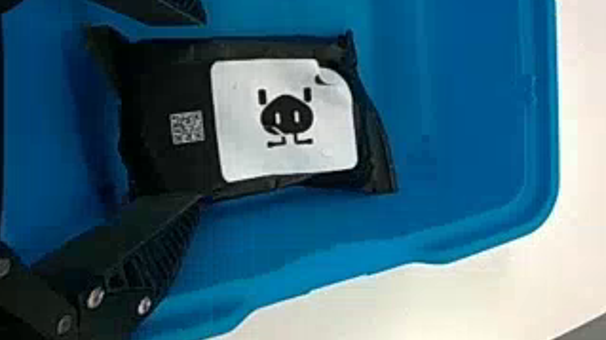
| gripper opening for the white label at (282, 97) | 6.4 centimeters |
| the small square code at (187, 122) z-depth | 18.2 centimeters |
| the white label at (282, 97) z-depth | 19.4 centimeters |
